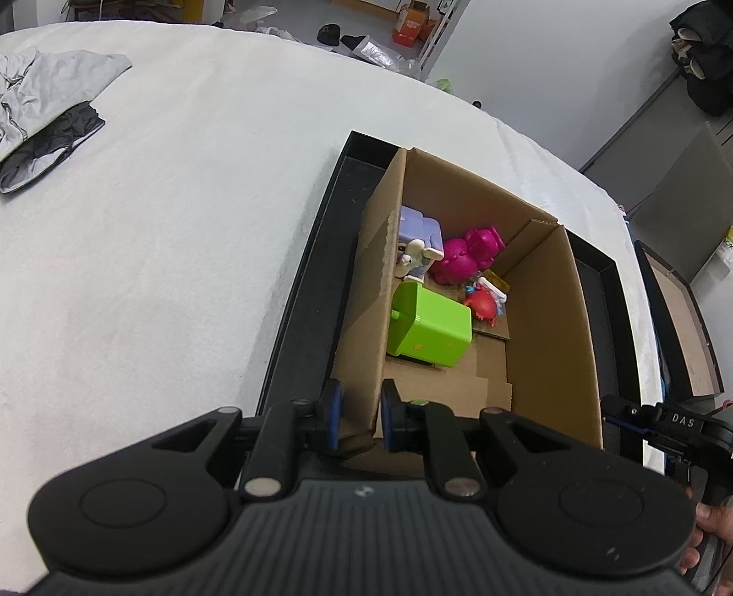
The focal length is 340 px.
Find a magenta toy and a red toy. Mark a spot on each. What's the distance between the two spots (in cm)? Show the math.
Magenta toy: pixel (472, 253), depth ≈ 25.7 cm
Red toy: pixel (482, 303), depth ≈ 25.6 cm
Difference in the image plane ≈ 4.0 cm
Depth difference = 25.7 - 25.6 = 0.1 cm
Total distance = sqrt(difference in the image plane^2 + depth difference^2) = sqrt(4.0^2 + 0.1^2) = 4.0 cm
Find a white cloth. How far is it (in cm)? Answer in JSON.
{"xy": [149, 262], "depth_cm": 22.5}
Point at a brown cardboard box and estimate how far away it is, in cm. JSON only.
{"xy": [540, 373], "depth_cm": 23.2}
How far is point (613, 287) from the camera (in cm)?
38.7
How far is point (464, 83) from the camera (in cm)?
119.2
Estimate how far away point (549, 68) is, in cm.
100.3
